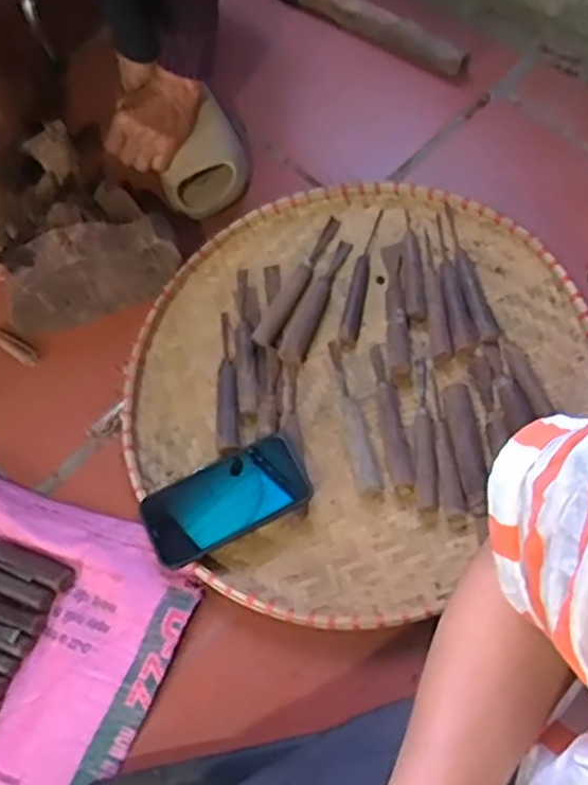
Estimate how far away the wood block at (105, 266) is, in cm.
82.2
